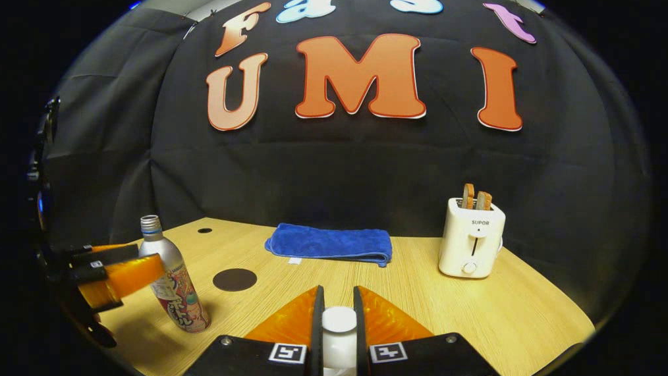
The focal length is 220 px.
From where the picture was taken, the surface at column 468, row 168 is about 50 centimeters away.
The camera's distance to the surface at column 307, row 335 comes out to 8 centimeters.
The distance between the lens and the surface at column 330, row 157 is 61 centimeters.
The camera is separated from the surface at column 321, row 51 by 53 centimeters.
